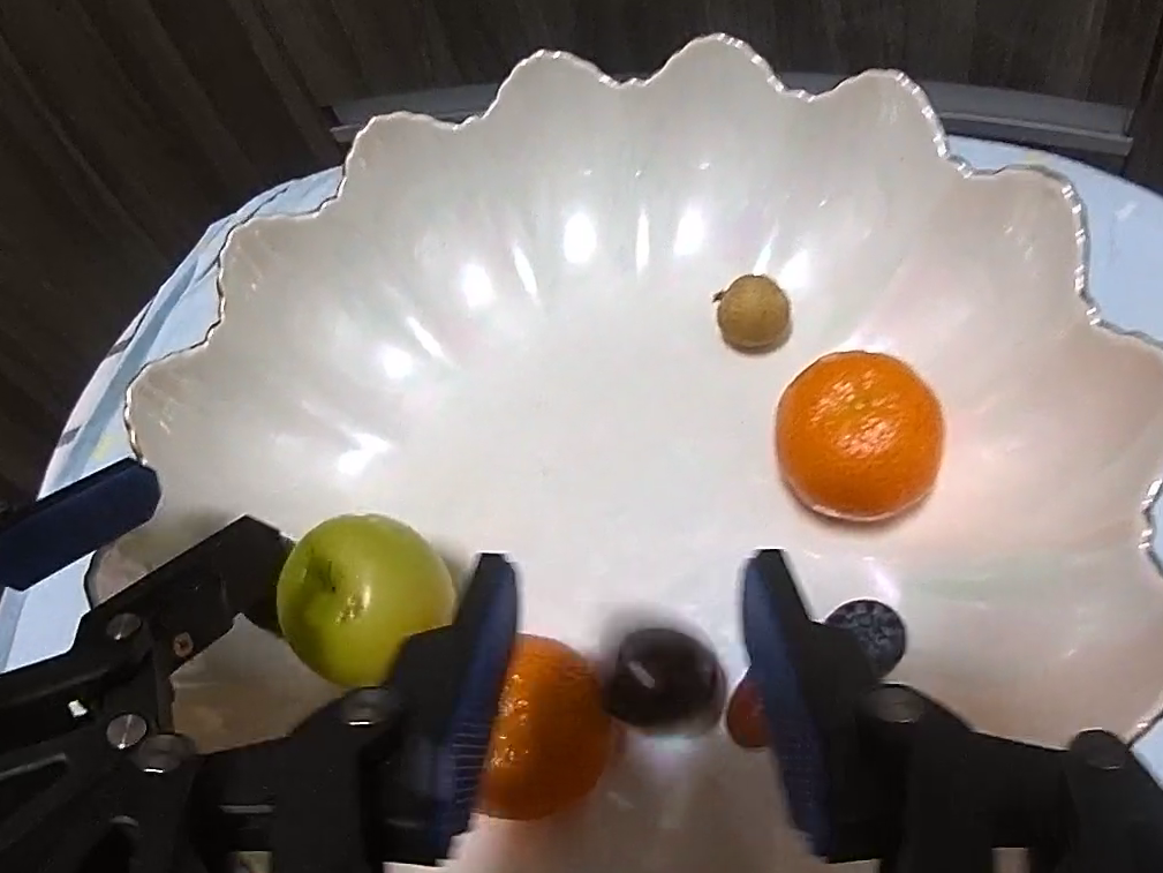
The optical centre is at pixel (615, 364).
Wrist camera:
Give the 3D coordinates of the green apple relative to the camera origin, in inches, with the axis convention x right, y up, z backward.

(-2.6, -1.9, -6.3)

How many inches is the blueberry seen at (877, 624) from the camera along each axis? The axes are x right, y up, z backward; give signed x, y, z.

(2.4, -2.3, -6.3)

